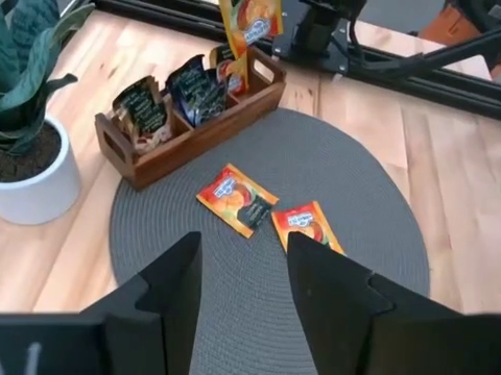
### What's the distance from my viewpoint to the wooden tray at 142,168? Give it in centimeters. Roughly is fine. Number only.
35

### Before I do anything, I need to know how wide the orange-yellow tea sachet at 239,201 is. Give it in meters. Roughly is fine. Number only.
0.07

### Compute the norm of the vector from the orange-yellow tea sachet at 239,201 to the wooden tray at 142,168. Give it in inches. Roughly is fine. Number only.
5

